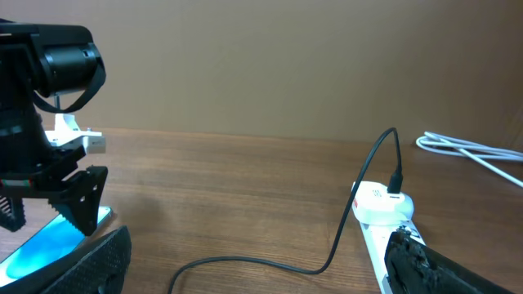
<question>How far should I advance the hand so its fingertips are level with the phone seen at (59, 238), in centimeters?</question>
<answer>17.5 centimeters.</answer>
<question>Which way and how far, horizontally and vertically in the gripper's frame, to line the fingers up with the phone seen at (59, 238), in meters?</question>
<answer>Left 0.249 meters / down 0.167 meters.</answer>
